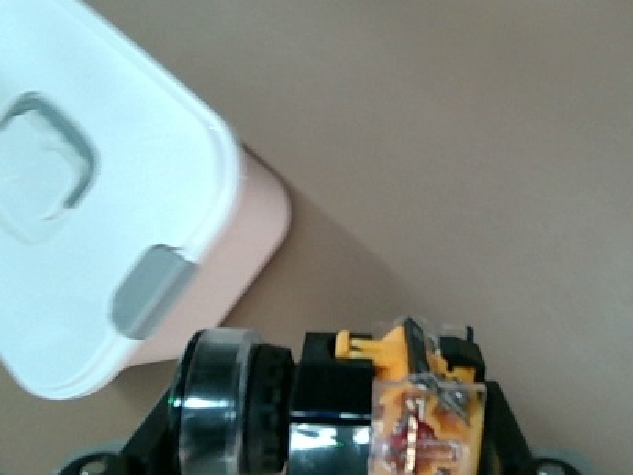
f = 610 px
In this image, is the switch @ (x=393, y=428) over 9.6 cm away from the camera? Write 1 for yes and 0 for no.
1
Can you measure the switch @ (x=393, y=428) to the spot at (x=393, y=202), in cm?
Roughly 41.7 cm.
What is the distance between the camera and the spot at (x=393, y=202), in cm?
Roughly 53.6 cm.
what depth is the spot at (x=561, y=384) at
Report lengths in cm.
Roughly 46.1 cm.
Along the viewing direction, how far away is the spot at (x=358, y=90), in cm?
Roughly 56.8 cm.
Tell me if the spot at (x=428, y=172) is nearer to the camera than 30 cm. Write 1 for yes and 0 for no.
0
